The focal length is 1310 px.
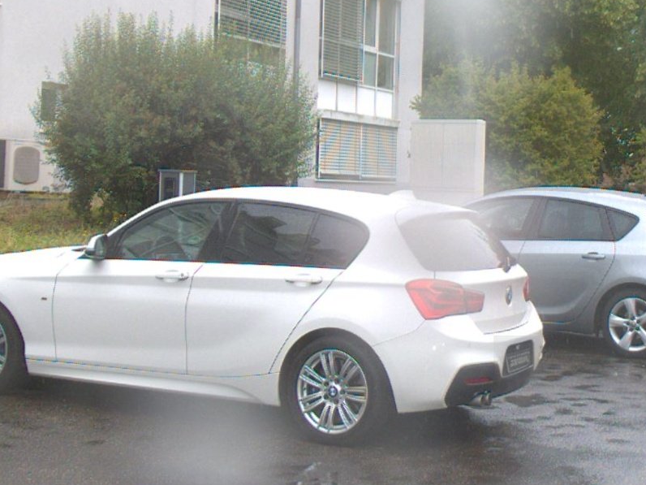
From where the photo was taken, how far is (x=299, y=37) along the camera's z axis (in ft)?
89.8

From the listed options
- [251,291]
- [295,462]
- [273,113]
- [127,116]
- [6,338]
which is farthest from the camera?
[273,113]

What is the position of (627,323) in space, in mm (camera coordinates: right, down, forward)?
(2833, 721, 12056)

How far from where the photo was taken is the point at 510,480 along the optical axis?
7.32 m

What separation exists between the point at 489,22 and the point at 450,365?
110 feet

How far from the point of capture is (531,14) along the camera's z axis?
40.4 metres

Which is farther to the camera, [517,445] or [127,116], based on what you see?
[127,116]

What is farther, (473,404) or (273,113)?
(273,113)

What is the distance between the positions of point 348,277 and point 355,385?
60cm

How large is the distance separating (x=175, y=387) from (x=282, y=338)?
86 cm

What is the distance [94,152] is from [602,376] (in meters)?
7.01

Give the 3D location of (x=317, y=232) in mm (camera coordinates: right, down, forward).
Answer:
(-28, -53, 7777)

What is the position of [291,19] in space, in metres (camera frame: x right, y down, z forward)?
(-0.64, -4.41, 27.16)

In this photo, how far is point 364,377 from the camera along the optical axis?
7.87 meters

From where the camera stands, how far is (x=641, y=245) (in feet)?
39.4

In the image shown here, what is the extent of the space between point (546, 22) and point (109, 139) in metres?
28.2

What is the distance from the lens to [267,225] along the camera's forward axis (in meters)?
8.14

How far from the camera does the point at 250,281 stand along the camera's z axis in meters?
8.01

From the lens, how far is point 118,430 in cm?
805

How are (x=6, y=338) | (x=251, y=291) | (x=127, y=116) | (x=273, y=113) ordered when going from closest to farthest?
(x=251, y=291) < (x=6, y=338) < (x=127, y=116) < (x=273, y=113)

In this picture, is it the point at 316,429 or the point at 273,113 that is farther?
the point at 273,113

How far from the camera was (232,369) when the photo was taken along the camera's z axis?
8.07 m

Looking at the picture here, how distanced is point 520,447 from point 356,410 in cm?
98
